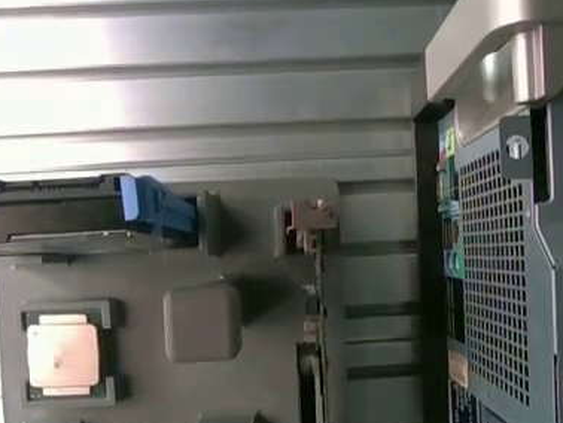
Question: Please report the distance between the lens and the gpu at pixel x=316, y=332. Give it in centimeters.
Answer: 29.6 centimeters.

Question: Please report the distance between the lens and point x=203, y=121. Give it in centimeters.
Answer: 38.5 centimeters.

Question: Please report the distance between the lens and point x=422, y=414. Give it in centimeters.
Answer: 36.7 centimeters.

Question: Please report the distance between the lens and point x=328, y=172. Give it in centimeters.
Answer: 38.1 centimeters.

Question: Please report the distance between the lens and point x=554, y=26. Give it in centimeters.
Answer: 21.4 centimeters.

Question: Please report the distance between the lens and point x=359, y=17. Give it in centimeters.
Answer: 38.7 centimeters.

